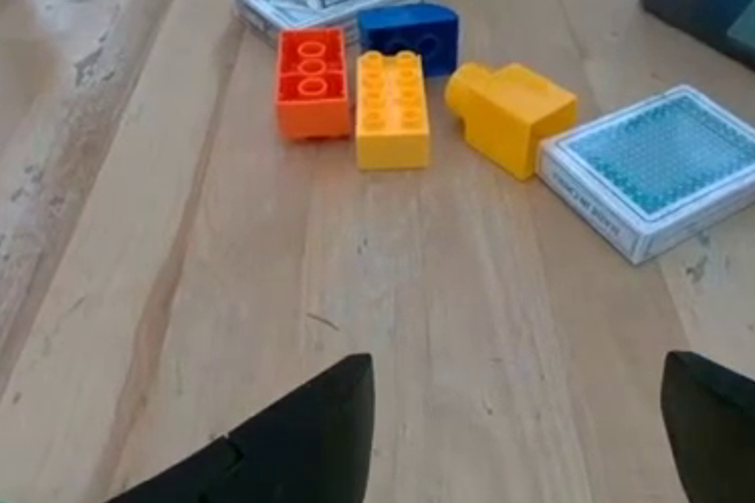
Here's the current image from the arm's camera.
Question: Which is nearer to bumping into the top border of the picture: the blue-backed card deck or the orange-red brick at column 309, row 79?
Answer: the orange-red brick

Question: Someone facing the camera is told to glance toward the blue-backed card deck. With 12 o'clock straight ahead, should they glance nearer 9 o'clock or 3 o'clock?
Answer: 9 o'clock

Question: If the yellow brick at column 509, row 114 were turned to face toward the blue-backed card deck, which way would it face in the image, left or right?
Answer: right

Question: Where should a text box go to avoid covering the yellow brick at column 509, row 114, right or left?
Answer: left

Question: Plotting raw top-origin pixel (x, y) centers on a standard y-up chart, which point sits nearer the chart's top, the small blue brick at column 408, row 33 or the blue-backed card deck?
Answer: the blue-backed card deck

